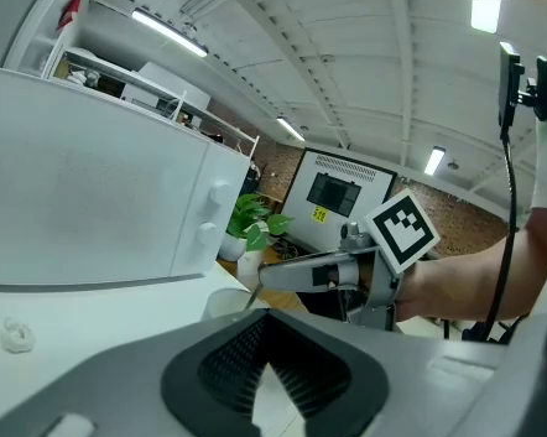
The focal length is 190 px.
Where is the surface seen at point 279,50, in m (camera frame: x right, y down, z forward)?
(0.107, -2.194, 1.964)

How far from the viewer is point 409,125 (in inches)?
95.15

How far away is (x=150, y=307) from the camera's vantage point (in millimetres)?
227

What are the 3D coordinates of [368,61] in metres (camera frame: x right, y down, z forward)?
(1.192, -1.930, 1.793)

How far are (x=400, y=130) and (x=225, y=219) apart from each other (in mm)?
3832

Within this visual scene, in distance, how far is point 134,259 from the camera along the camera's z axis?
0.230 metres

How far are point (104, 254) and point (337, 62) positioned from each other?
3041 millimetres

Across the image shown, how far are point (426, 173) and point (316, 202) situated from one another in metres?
4.365

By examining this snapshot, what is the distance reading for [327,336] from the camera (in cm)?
7.1

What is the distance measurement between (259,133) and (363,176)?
4472 millimetres

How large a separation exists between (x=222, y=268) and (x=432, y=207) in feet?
15.854

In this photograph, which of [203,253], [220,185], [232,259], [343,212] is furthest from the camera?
[343,212]

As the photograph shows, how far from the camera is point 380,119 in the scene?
287.9cm

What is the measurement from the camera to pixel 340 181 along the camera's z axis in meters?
0.754

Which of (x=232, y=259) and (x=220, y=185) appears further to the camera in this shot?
(x=232, y=259)

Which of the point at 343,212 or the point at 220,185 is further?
the point at 343,212

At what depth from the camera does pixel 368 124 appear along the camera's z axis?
10.596ft

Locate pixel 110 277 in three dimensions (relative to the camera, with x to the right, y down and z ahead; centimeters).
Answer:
(-23.4, 8.6, 20.7)

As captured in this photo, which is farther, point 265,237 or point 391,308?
point 265,237

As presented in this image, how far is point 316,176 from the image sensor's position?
0.814 metres

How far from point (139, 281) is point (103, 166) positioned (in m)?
0.198

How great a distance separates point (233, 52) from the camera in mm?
2449

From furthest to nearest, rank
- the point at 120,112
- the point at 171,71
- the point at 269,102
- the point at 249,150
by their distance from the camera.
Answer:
the point at 249,150, the point at 269,102, the point at 171,71, the point at 120,112
